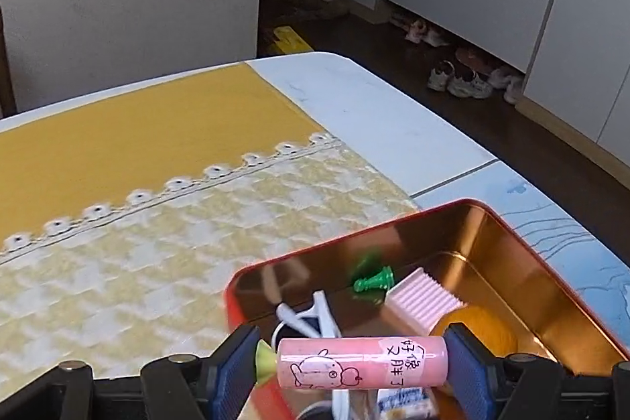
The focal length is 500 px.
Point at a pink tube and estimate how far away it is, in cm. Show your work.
Position in the image: (376, 361)
Endpoints: (361, 337), (362, 388)
Span in pixels = √((362 - 361)² + (388 - 337)²) = 51 px
True span ≈ 1.6 cm
Distance = focal length × true span / span in pixels = 500 × 1.6 / 51 = 15.7 cm
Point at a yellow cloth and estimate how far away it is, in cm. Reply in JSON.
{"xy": [38, 159], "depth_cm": 38.7}
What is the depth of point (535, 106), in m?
2.04
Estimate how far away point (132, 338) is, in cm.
28.5
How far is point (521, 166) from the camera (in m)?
1.81
